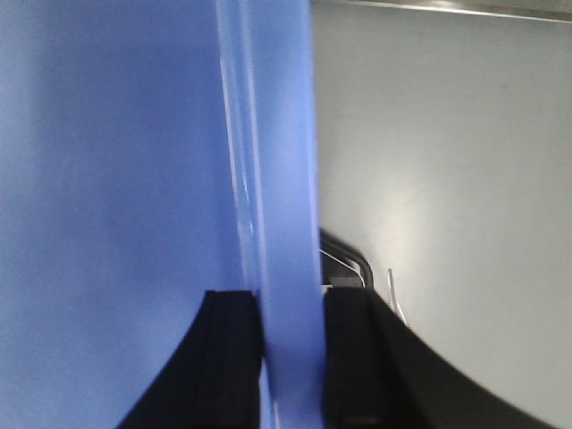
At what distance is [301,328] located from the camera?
0.10 meters

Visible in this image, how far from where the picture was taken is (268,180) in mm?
100

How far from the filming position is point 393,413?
72 mm

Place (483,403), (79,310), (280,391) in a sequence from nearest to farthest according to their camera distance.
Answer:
(483,403) → (280,391) → (79,310)

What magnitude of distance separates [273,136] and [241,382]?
52 millimetres

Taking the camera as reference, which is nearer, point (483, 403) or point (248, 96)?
point (483, 403)

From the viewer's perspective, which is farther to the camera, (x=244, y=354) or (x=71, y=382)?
(x=71, y=382)

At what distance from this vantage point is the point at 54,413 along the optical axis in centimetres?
19.0

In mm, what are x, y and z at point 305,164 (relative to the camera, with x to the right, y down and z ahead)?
(5, -8, 100)

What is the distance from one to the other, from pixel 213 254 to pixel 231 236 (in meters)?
0.01

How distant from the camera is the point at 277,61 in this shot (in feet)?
0.31

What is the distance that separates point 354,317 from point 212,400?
0.04 metres

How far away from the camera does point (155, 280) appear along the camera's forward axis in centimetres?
18.0

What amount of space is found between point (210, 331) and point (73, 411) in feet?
0.48

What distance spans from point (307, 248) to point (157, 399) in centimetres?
4.7

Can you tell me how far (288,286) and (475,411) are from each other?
0.151 feet

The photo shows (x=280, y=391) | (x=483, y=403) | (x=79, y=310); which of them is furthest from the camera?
(x=79, y=310)

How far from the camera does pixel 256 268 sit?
4.12 inches

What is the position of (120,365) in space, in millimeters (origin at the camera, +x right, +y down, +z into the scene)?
(-72, 73, 191)

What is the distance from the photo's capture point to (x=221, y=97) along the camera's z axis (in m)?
0.19

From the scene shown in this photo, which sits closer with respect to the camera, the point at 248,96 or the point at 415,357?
the point at 415,357

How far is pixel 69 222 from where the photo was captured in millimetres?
185

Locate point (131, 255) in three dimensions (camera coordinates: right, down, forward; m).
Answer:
(-0.064, 0.023, 0.181)
